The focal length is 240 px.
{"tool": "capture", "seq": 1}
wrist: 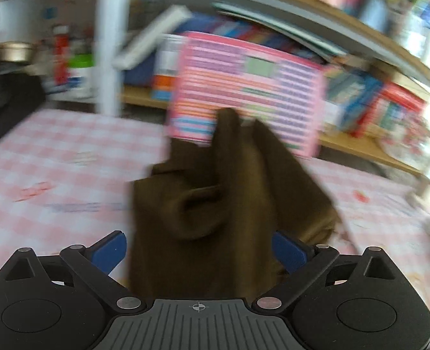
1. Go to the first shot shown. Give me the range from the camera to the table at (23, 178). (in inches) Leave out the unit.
11.2
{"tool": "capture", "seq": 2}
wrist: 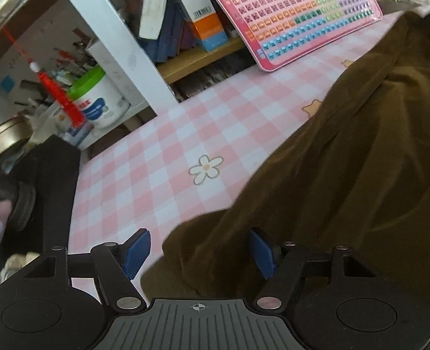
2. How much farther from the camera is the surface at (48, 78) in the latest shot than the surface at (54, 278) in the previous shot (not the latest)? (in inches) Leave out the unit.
8.3
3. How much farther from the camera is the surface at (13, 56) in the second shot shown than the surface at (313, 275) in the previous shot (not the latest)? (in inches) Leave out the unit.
13.2
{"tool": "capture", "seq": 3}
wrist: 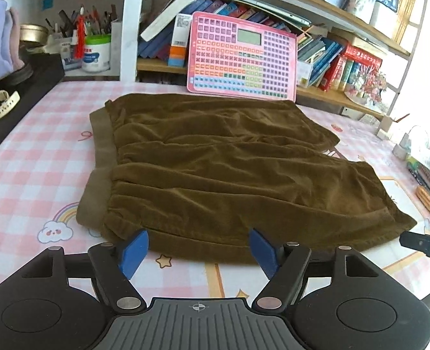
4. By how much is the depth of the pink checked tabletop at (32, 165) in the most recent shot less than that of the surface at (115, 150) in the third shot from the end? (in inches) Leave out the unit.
4.6
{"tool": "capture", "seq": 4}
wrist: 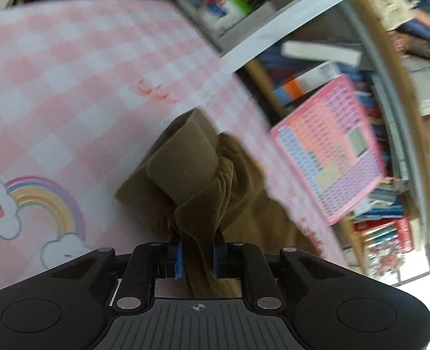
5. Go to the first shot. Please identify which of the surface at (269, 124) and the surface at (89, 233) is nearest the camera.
surface at (89, 233)
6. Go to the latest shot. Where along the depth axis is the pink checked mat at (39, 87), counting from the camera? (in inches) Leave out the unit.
5.6
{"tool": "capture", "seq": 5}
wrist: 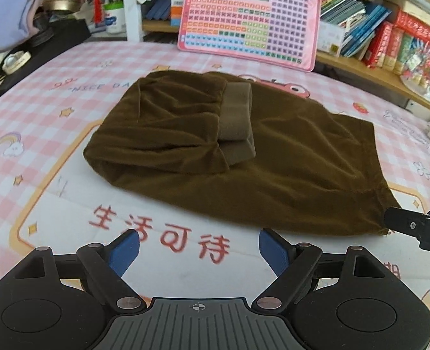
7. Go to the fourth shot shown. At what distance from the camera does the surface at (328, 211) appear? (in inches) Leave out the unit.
21.3
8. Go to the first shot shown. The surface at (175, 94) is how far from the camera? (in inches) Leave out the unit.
17.0
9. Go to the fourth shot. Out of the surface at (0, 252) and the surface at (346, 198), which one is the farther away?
surface at (346, 198)
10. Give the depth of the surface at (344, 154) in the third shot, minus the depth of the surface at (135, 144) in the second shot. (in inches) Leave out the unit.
5.8
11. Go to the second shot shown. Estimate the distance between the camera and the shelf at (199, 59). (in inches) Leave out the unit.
13.5
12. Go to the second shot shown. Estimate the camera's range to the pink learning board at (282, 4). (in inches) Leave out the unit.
11.0
